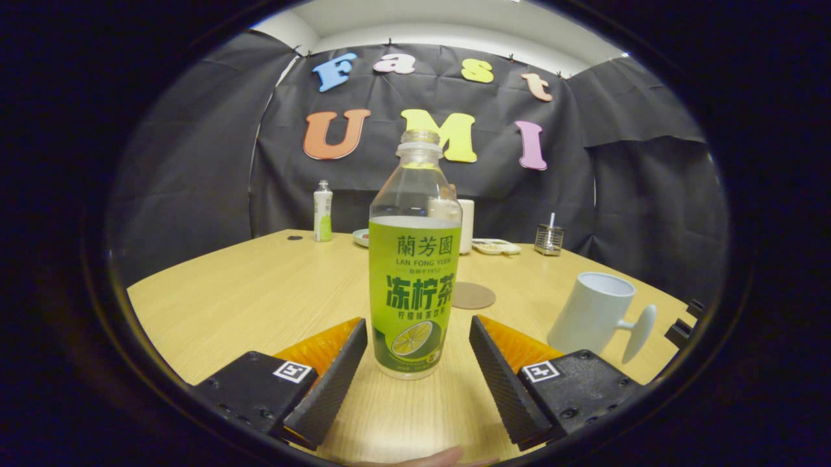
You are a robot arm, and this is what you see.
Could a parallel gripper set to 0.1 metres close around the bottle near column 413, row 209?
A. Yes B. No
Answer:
A
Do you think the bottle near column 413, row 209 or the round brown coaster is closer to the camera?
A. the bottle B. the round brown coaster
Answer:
A
